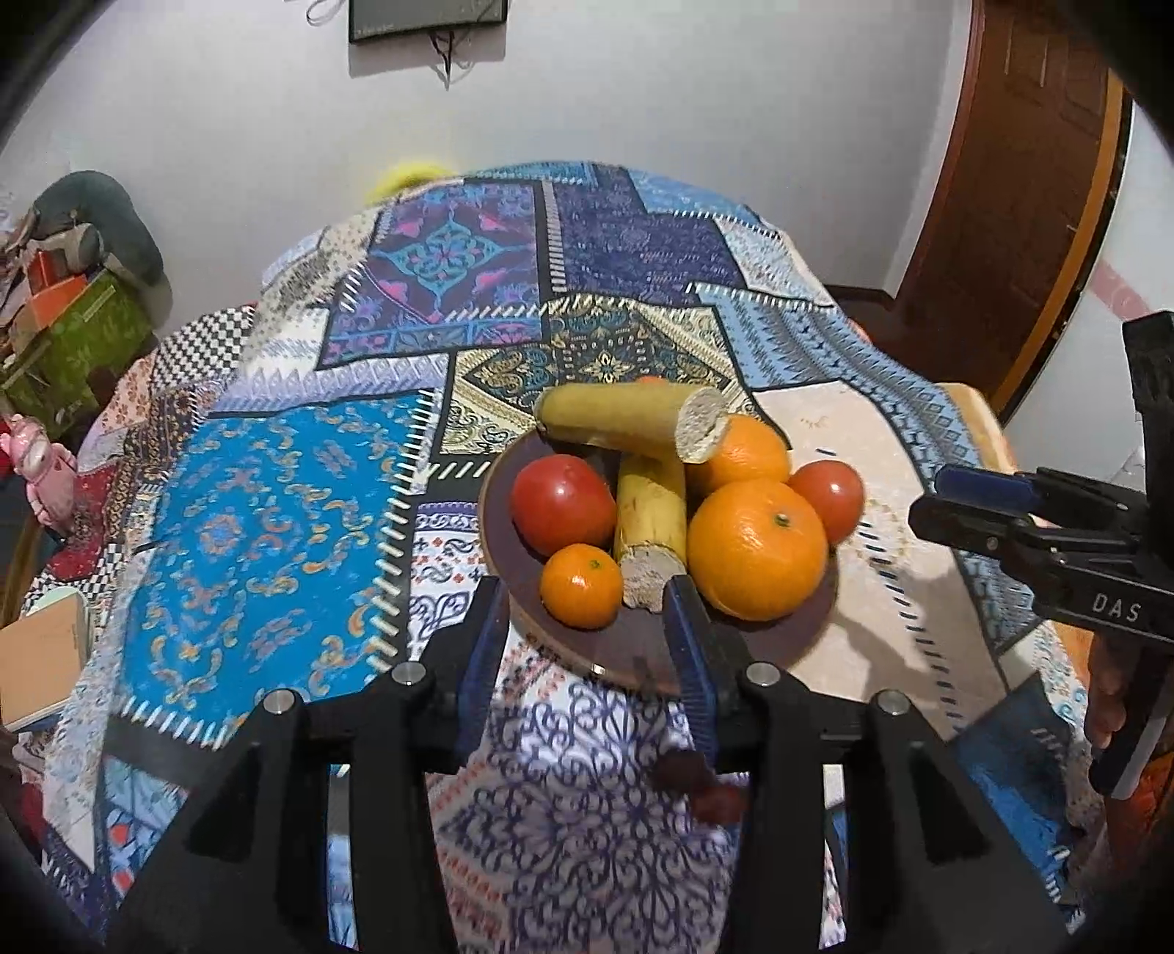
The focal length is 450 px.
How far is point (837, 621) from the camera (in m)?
0.205
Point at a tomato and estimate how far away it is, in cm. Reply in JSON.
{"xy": [560, 505], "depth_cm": 19.4}
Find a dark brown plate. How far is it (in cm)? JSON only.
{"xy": [625, 654], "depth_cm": 17.4}
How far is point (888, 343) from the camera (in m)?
1.698
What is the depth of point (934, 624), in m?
0.200
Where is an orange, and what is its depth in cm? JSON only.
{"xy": [756, 538], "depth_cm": 17.6}
